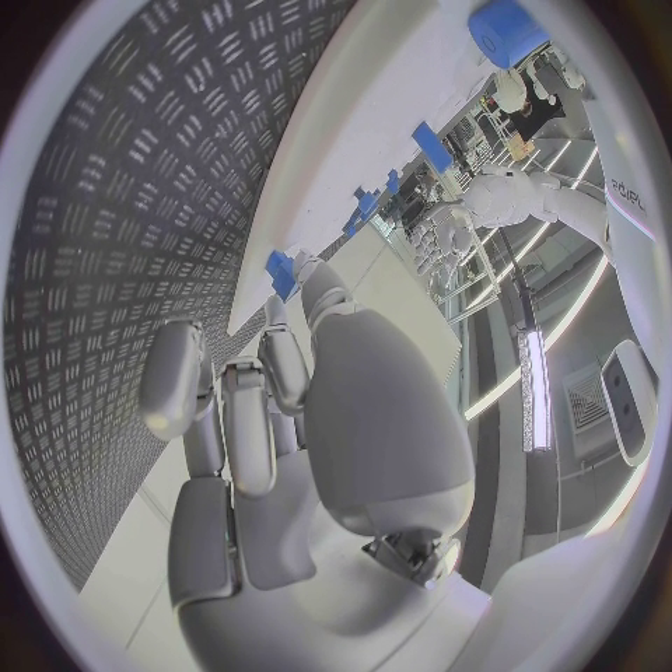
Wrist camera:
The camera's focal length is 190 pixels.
lens-to-surface at 198,238 distance (m)	0.057
the surface at 412,301 vs the surface at 245,151 nearer camera	surface at 245,151
point-to-point distance the surface at 245,151–the surface at 198,238 (m)	0.030
the surface at 343,163 camera distance (m)	0.069
the surface at 448,342 observed depth (m)	1.246
more distant of the surface at 230,332 / the surface at 454,346	surface at 454,346
